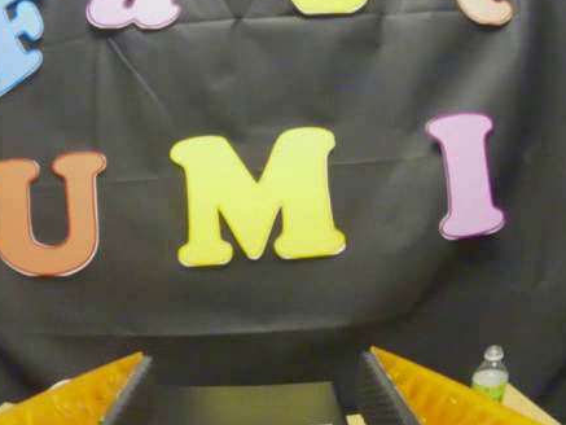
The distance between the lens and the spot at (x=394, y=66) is 91.8 centimeters.
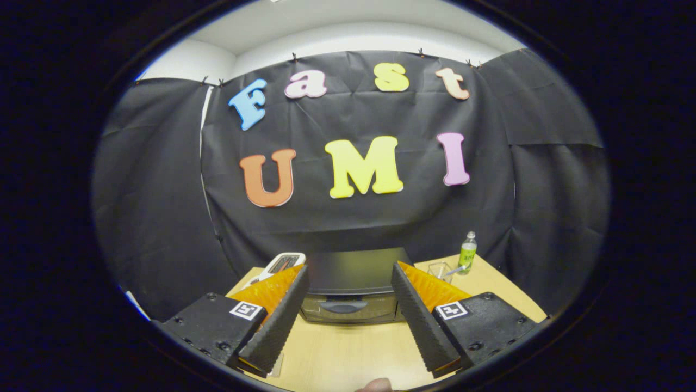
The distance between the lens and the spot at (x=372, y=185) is 90.1 centimeters.
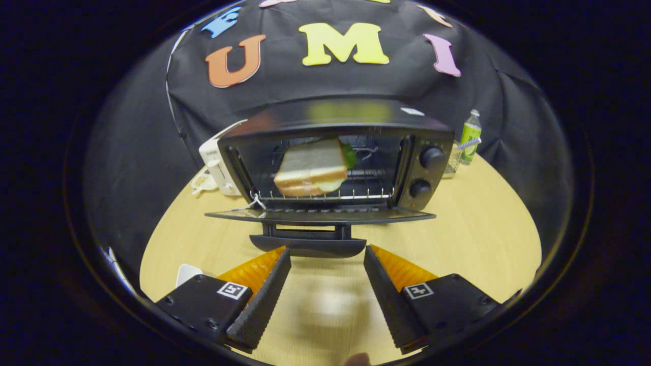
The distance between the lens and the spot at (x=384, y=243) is 24.9 centimeters.
